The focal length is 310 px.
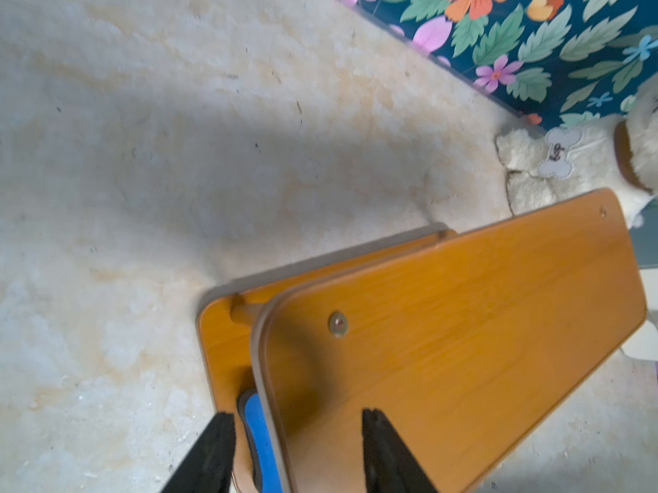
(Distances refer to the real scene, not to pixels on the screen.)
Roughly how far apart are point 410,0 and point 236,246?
1.146ft

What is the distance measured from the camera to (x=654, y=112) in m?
0.323

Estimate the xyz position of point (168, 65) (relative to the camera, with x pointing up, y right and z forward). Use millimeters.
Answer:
(134, -128, 238)

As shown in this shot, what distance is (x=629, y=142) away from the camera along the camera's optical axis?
35.8cm

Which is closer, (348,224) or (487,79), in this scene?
(348,224)

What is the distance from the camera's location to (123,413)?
0.614 ft

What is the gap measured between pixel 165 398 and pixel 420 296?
180 millimetres

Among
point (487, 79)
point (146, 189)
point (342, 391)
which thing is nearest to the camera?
point (342, 391)

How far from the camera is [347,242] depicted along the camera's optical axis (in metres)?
0.299

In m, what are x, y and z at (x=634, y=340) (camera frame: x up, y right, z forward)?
(-0.140, 0.481, 0.535)

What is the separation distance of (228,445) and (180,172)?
0.652 feet

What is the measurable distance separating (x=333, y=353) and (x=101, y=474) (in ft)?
0.605

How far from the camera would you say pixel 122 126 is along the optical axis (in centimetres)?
21.4

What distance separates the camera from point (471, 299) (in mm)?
148

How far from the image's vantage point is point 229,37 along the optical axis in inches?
10.64

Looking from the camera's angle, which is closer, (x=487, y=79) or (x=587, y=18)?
(x=587, y=18)

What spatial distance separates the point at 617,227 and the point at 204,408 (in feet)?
1.071

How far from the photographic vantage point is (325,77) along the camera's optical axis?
319mm

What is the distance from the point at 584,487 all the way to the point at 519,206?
360 mm

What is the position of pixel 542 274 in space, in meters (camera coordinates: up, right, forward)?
(-0.015, 0.119, 0.186)

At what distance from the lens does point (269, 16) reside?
0.297m

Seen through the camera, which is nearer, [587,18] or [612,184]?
[612,184]

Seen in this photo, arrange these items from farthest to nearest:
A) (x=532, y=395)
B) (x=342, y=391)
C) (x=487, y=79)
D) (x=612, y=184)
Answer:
(x=487, y=79), (x=612, y=184), (x=532, y=395), (x=342, y=391)
